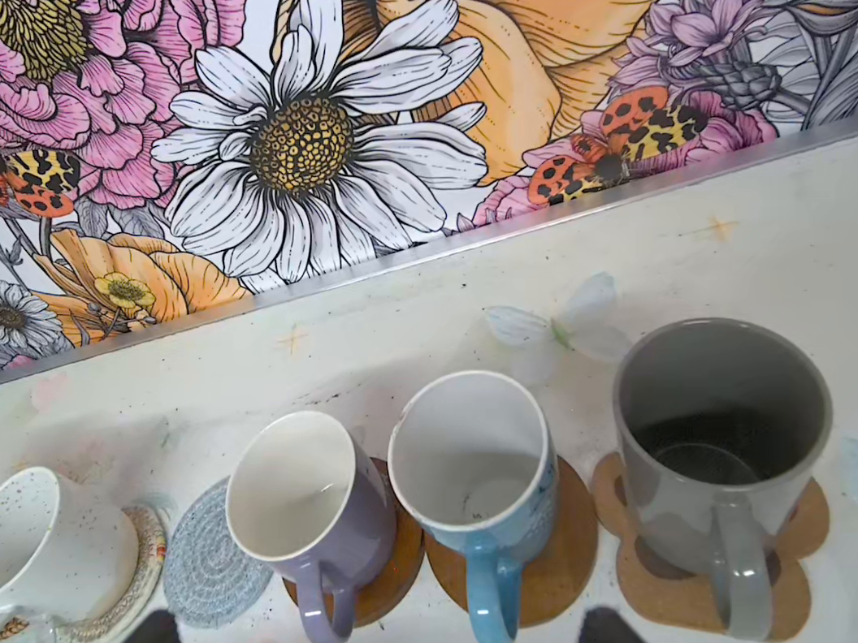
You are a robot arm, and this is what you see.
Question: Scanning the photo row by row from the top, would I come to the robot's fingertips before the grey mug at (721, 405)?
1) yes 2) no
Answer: 2)

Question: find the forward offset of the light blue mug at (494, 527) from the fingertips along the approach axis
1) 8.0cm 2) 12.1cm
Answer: 2)

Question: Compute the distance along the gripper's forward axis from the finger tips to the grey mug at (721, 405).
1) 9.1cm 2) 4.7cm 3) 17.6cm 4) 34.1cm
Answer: 3)

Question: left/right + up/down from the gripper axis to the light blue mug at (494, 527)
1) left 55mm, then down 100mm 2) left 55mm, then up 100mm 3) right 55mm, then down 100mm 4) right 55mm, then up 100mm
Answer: 3)

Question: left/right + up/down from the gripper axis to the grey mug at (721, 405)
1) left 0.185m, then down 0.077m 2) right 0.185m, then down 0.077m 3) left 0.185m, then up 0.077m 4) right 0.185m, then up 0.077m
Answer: 2)

